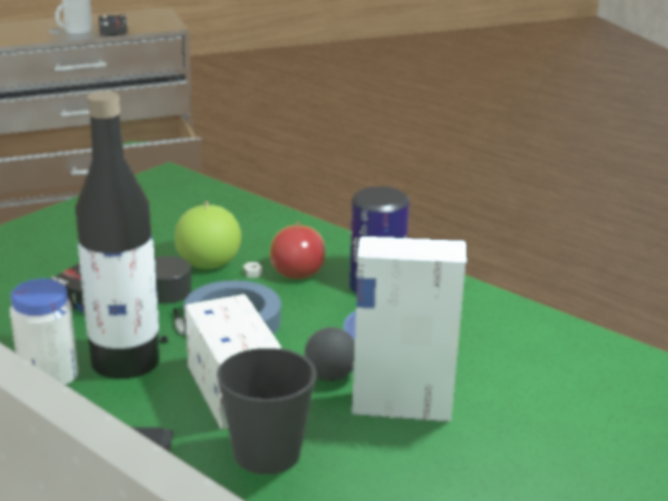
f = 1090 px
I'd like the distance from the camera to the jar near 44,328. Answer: about 1072 mm
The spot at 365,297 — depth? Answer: about 1030 mm
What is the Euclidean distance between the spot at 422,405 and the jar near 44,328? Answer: about 385 mm
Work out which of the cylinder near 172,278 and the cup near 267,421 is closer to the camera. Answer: the cup
